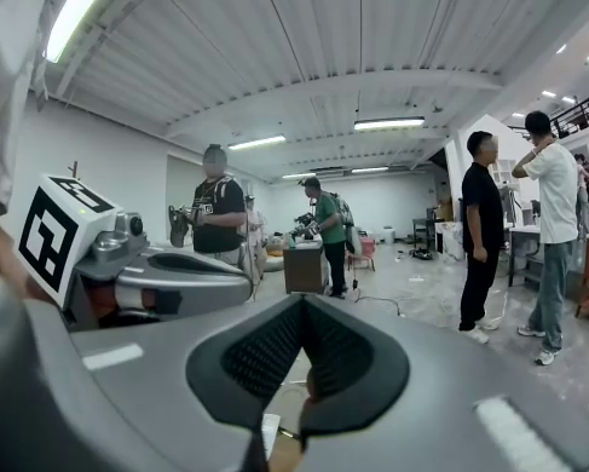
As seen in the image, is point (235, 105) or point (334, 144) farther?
point (334, 144)

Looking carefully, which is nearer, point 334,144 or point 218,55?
point 218,55

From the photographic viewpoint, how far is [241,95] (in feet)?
6.552

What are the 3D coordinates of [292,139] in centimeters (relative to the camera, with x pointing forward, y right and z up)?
(360.0, -6.9, 206.0)

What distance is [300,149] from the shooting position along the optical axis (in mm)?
3796

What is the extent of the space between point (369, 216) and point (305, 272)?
3699mm

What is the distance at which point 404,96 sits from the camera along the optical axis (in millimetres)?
1937

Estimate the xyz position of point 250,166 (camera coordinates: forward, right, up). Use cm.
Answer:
(461.6, -118.8, 183.5)

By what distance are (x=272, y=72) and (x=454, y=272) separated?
3943mm

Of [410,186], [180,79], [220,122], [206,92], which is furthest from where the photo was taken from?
[410,186]

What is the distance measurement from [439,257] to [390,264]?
41.13 inches

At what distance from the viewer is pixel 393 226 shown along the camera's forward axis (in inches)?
195.33

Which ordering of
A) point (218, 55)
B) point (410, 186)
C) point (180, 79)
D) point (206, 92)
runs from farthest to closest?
point (410, 186)
point (206, 92)
point (180, 79)
point (218, 55)

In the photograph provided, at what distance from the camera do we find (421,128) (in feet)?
9.552

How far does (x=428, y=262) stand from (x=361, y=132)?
303.9cm

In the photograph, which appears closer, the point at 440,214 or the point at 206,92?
the point at 206,92

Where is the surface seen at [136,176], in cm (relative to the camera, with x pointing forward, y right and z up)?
(241.9, -264.8, 88.5)

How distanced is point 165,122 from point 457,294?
16.556ft

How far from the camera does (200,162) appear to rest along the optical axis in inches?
143.34

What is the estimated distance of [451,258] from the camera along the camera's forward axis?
2.926 metres

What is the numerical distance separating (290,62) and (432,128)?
10.750ft

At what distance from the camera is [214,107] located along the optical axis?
218.1 cm

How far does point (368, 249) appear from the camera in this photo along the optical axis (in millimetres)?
3340
